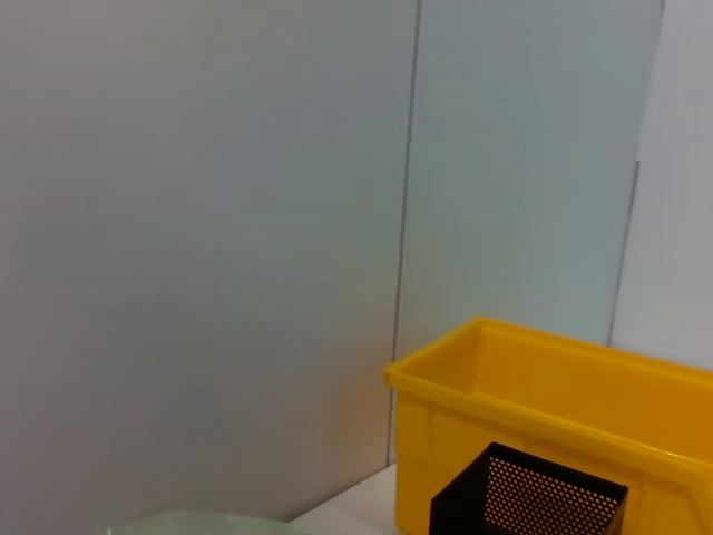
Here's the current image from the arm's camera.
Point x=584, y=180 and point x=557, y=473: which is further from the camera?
Point x=584, y=180.

